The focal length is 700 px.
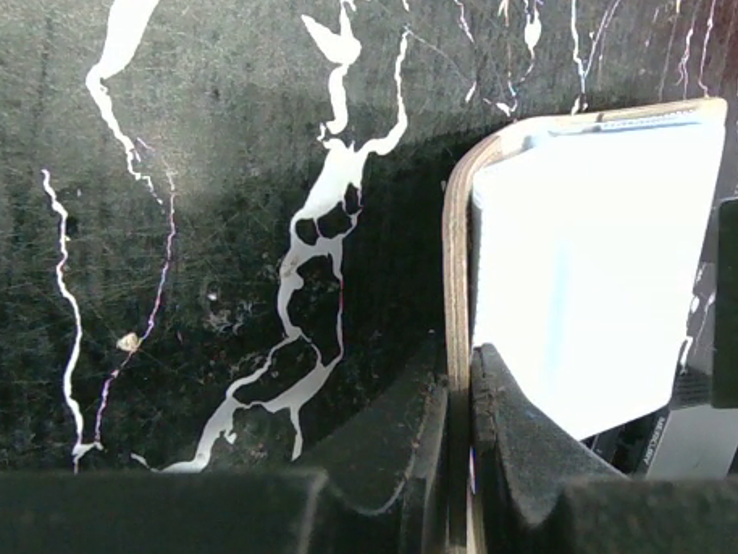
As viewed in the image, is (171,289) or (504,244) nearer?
(171,289)

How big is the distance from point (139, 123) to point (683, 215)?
151 millimetres

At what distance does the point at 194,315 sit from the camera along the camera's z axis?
5.18 inches

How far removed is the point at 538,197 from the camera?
167mm

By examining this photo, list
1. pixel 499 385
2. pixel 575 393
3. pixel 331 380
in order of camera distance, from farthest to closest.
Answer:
pixel 575 393 → pixel 331 380 → pixel 499 385

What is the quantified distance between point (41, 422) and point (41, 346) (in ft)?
0.04

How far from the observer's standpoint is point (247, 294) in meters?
0.14

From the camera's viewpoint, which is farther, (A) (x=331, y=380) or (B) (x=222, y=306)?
(A) (x=331, y=380)

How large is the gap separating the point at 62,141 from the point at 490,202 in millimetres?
86

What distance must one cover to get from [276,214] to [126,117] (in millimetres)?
33

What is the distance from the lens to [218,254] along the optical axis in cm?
13.0

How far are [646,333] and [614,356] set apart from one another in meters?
0.01

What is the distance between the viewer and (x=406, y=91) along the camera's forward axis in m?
0.14

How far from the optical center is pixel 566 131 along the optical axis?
173mm

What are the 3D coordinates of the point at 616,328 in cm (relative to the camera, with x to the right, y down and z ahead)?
(7.3, 1.5, 19.8)

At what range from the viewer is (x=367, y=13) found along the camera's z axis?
13.3 cm

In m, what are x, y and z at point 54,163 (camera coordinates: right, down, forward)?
(-0.045, -0.016, 0.109)

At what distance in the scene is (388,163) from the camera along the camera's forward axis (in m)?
0.15

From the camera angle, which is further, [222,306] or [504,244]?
[504,244]

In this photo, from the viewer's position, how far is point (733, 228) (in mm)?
216

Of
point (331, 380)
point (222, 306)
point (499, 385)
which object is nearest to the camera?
point (499, 385)

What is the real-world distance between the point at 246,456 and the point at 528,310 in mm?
78

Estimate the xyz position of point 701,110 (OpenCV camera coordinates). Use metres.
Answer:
(0.098, -0.049, 0.194)
